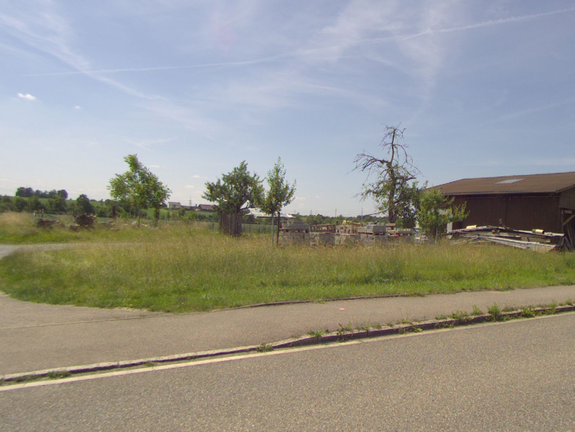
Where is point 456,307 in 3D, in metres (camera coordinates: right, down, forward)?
(2.98, 1.53, 7.39)

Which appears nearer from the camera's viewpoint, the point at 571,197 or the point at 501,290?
the point at 501,290

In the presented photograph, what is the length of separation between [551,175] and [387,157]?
17525mm

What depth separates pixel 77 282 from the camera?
357 inches

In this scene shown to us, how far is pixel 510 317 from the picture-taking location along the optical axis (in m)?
7.43

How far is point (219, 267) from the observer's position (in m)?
9.11

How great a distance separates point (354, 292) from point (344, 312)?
1.68 metres

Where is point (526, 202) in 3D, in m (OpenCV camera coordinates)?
(18.65, -1.03, 32.89)

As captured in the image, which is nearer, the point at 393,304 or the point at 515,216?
the point at 393,304

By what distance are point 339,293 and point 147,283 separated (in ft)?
11.9

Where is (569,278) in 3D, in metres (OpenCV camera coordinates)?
(8.15, 1.72, 12.05)

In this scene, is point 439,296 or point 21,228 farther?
point 21,228

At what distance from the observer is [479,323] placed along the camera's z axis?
692 cm

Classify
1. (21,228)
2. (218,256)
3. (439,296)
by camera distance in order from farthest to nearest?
(21,228) → (218,256) → (439,296)

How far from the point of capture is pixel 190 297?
24.5 ft

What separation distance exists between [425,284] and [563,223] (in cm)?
2838

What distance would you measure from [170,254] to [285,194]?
666cm

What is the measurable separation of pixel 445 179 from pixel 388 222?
26167mm

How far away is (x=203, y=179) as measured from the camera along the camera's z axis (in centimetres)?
3122

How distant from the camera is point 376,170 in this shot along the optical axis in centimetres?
2689

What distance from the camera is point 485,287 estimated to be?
32.7ft

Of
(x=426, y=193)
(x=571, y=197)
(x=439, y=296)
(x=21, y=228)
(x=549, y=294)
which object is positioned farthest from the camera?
(x=571, y=197)

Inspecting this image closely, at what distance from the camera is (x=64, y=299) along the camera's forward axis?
7.76 meters
